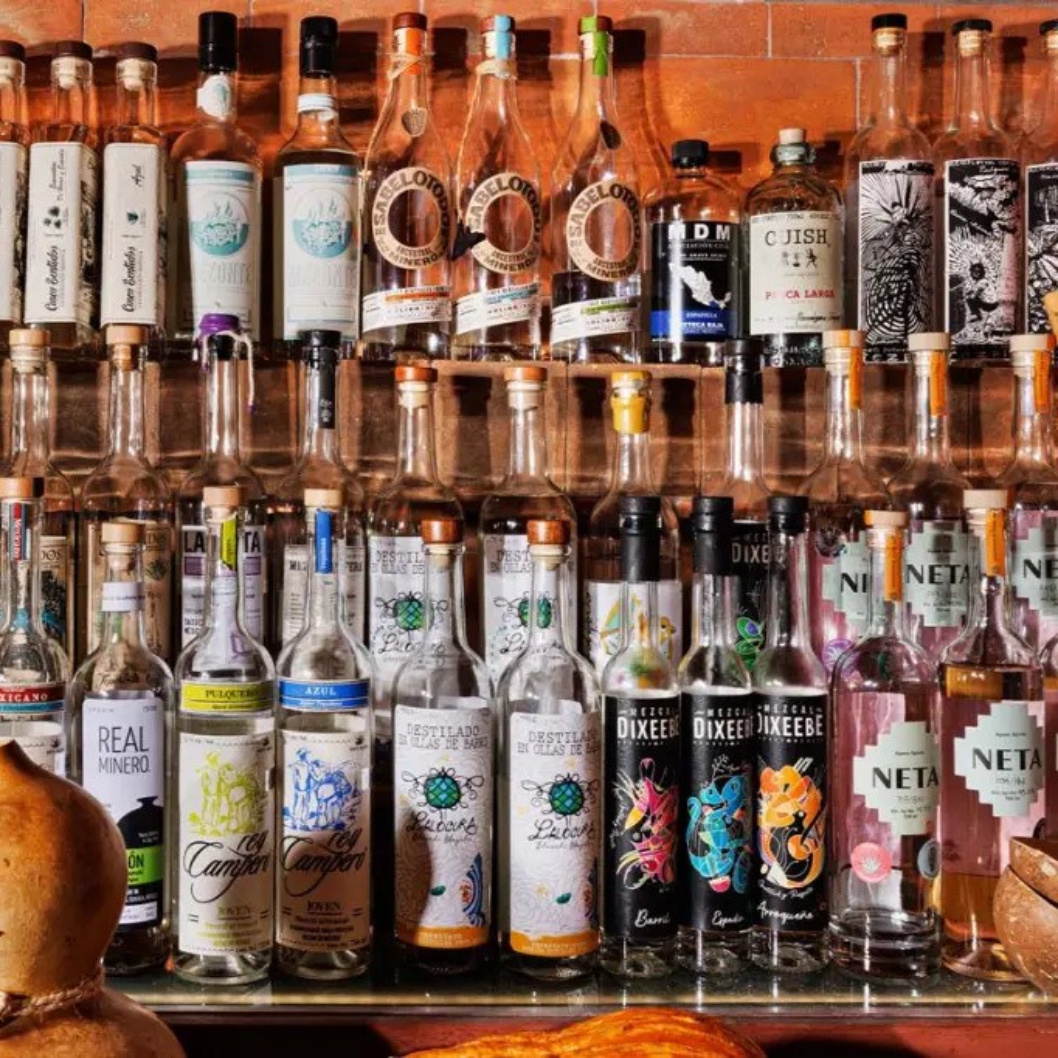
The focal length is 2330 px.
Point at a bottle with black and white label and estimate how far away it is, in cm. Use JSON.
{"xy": [639, 768], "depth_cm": 147.2}
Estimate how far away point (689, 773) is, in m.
1.488
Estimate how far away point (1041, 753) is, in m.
1.505
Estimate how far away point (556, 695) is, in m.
1.494
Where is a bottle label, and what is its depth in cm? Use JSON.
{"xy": [554, 832], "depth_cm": 146.2}
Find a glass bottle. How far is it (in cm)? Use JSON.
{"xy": [222, 773], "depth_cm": 146.2}
